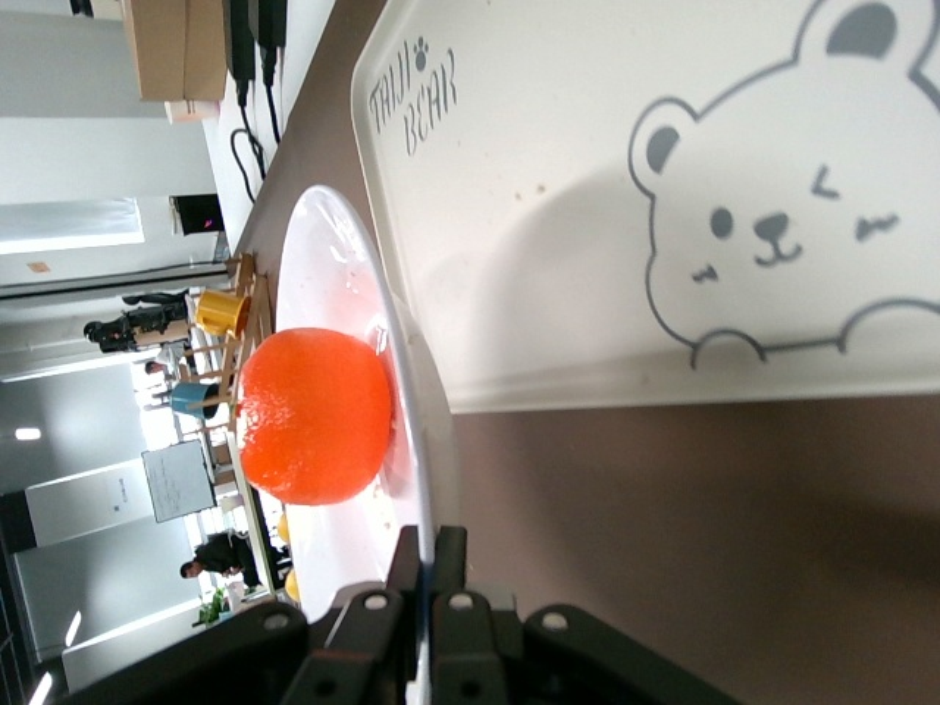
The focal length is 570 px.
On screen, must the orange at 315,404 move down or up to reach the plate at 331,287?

up

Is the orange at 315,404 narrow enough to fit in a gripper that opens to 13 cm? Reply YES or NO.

YES

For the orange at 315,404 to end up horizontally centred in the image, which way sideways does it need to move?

right

